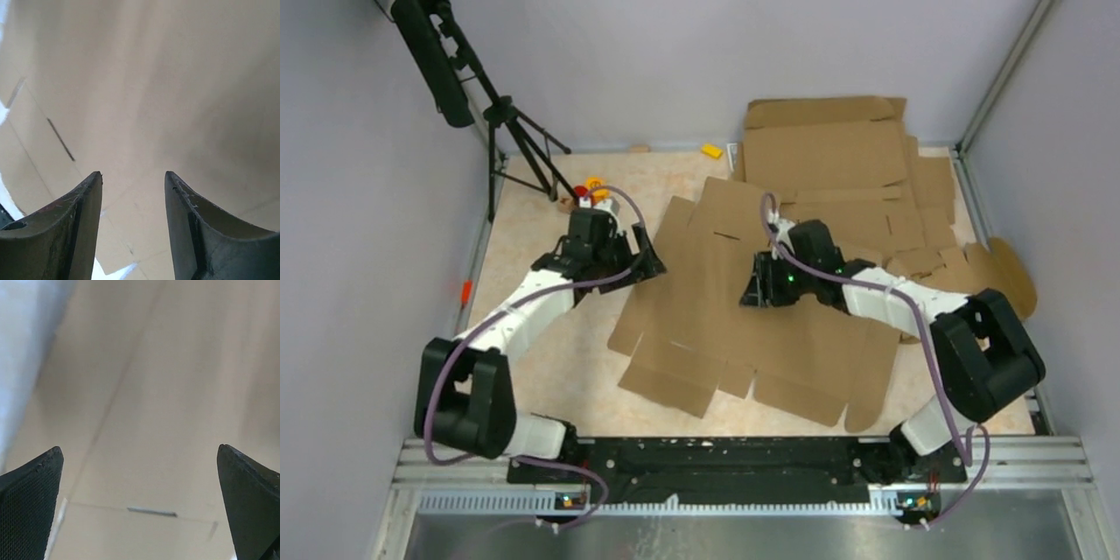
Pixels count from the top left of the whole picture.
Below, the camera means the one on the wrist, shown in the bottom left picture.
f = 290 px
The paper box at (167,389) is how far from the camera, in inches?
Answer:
Roughly 10.3 in from the viewpoint.
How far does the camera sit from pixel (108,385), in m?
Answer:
Looks like 0.235 m.
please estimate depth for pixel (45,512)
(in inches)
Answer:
It's 4.7 in away.
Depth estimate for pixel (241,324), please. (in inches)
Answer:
Looks like 11.1 in.
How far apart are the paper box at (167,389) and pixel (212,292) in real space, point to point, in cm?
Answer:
Close to 9.8 cm.
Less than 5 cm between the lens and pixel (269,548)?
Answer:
no
